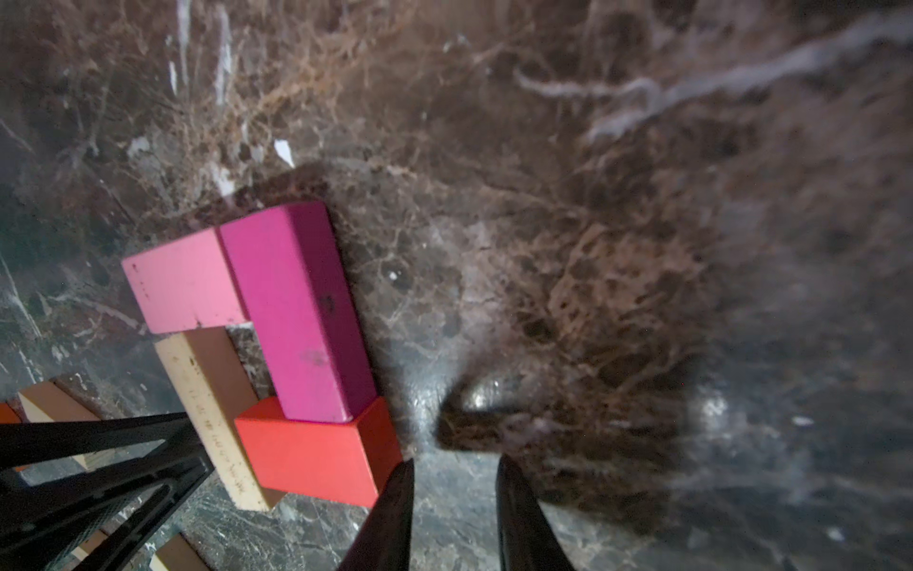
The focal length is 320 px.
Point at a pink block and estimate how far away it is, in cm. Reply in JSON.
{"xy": [280, 244], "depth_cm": 8.5}
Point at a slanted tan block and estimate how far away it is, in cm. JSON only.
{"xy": [198, 355], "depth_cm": 12.0}
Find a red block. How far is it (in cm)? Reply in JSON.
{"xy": [334, 462], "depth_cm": 10.2}
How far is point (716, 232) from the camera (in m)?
0.061
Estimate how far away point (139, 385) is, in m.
0.177
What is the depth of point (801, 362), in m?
0.061
